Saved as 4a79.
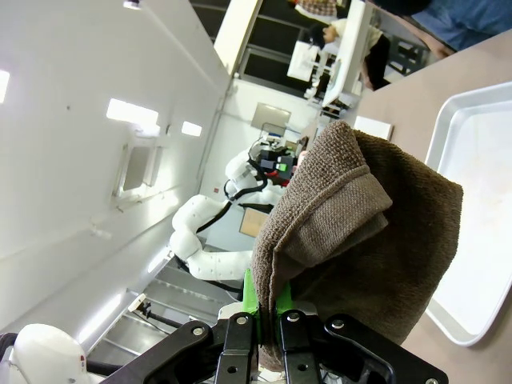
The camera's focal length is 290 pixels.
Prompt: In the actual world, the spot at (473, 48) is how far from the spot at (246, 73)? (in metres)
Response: ~5.50 m

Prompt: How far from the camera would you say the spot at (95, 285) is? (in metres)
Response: ~2.79 m

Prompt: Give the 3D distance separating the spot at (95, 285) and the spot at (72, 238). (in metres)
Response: ~0.82 m

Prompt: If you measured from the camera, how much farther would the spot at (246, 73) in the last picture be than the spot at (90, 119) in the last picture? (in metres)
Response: ~3.34 m

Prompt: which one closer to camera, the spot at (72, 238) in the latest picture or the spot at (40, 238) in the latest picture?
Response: The spot at (40, 238) in the latest picture

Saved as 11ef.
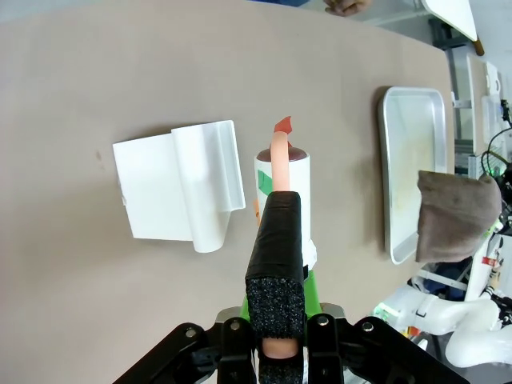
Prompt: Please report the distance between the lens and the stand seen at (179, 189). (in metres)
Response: ~0.25 m

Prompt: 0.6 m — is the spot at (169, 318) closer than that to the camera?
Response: Yes

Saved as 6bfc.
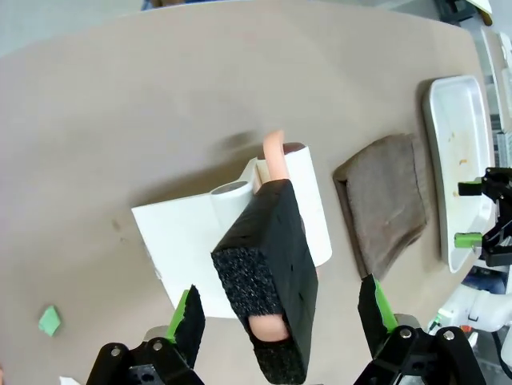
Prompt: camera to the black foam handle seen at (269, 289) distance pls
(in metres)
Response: ~0.10 m

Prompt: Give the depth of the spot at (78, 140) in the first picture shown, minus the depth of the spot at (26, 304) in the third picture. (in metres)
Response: 1.84 m

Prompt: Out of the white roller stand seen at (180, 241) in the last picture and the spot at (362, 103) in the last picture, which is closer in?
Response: The white roller stand seen at (180, 241) in the last picture

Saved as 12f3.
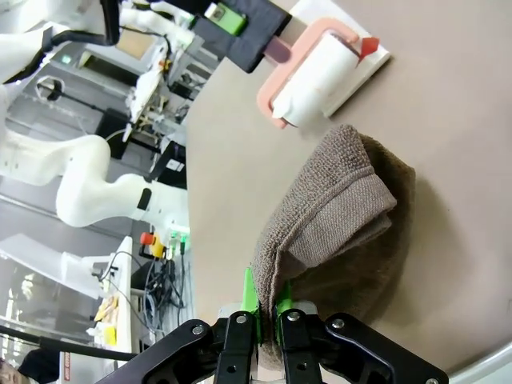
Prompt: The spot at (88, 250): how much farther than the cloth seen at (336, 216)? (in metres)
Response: ~2.72 m

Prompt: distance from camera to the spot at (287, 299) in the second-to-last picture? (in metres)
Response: ~0.11 m

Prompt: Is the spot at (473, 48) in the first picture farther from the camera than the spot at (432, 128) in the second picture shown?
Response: No

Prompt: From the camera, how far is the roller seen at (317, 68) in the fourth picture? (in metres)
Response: ~0.27 m

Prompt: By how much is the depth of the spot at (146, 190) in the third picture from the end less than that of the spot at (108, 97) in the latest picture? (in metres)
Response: 3.77 m

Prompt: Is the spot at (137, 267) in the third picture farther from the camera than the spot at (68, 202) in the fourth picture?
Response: No

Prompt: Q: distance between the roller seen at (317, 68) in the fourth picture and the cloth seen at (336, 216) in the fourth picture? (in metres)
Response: ~0.21 m

